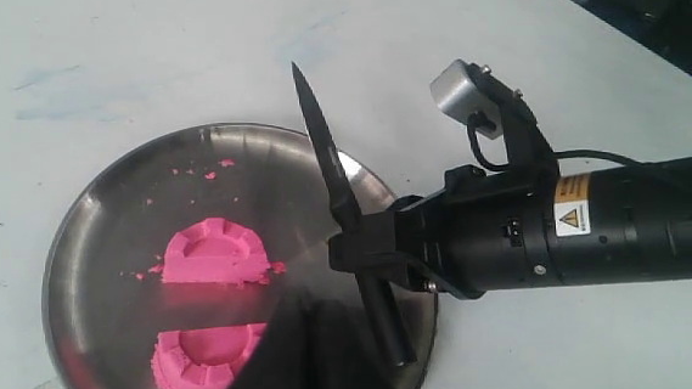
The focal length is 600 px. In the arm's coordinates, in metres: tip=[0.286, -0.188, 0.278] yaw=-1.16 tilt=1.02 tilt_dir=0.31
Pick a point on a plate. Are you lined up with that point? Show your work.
Plate: at (108, 234)
Where the gripper would land, going straight down: below the image
Offset right in the image: about -0.095 m
Offset up in the image: about 0.179 m
Image right, in the arm's axes = (cos(yaw), sin(yaw)) = (cos(-1.16), sin(-1.16)) = (0.399, -0.917)
Image up, in the arm's axes = (-sin(yaw), cos(yaw)) = (0.917, 0.399)
Move = offset right * image right + offset up * image up = -0.095 * (0.399, -0.917) + 0.179 * (0.917, 0.399) = (0.126, 0.159) m
Goal = tip + move = (0.286, -0.188) + (0.126, 0.159) = (0.412, -0.029) m
Distance to move = sqrt(0.126^2 + 0.159^2) = 0.203 m
Lined up (within 0.02 m)? 0.203 >= 0.02, so no
